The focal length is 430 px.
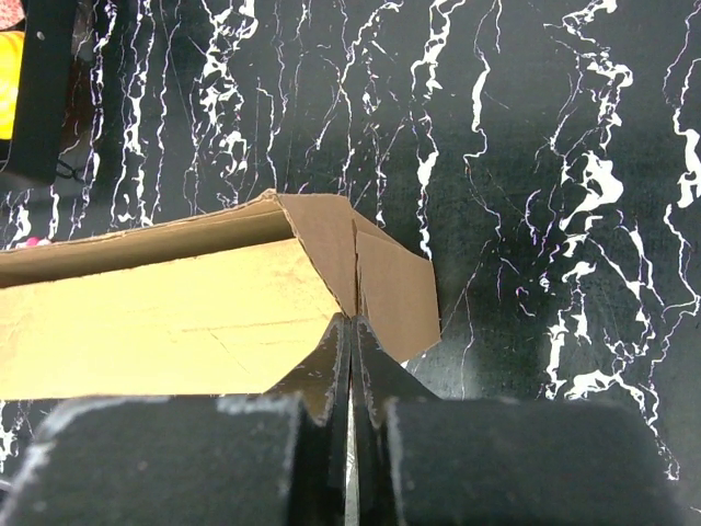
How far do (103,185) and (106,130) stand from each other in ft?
0.20

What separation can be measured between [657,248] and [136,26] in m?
0.54

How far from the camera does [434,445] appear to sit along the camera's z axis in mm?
31

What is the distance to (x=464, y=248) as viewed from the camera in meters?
0.33

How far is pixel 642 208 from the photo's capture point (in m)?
0.29

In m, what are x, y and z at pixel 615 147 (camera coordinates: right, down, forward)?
(0.182, -0.084, 0.297)

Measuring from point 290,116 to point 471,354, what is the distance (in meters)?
0.26

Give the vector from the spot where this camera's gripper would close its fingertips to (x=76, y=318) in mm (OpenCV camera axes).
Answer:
(-140, 6, 68)

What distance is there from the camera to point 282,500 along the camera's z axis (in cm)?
3.3

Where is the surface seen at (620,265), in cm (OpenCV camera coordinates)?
(18.2, -0.1, 29.2)

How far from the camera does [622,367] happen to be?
287 mm

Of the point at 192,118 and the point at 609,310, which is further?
the point at 192,118

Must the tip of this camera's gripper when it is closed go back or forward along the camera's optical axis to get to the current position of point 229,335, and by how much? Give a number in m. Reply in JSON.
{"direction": "forward", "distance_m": 0.035}

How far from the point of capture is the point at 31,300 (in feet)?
0.74

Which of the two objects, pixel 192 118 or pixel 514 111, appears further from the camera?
pixel 192 118

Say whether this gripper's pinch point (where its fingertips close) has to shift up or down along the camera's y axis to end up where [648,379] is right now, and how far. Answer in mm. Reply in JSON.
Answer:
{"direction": "down", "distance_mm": 55}

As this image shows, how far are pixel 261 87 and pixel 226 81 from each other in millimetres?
42

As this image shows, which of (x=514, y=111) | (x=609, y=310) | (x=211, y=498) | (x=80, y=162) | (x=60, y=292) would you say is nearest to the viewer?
(x=211, y=498)

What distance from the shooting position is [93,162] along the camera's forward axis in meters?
0.47

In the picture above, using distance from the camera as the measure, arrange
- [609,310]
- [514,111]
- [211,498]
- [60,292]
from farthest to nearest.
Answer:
[514,111] > [609,310] > [60,292] > [211,498]

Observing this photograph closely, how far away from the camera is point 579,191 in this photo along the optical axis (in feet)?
1.00

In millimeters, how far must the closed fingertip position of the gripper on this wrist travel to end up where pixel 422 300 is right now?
129

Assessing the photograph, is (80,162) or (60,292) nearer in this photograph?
(60,292)

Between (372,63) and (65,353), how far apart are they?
31.0cm

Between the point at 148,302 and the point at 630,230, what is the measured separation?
0.30 meters

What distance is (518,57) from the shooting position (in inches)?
12.75

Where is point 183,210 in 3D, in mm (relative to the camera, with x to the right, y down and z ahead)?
(-170, -56, 424)
